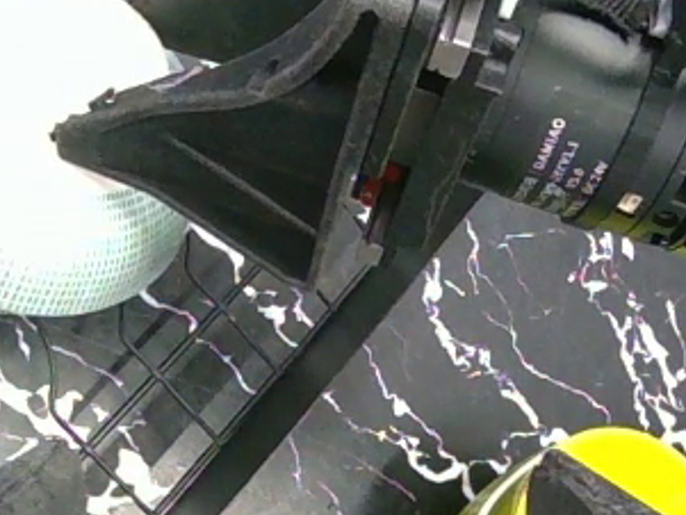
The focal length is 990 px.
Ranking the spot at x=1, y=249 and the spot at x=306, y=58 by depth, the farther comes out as the spot at x=1, y=249.
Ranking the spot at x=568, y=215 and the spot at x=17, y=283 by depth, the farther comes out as the spot at x=17, y=283.
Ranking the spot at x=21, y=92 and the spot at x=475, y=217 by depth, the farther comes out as the spot at x=475, y=217.
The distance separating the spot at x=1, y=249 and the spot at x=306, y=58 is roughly 122 millimeters.
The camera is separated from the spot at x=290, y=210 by 251 millimeters.
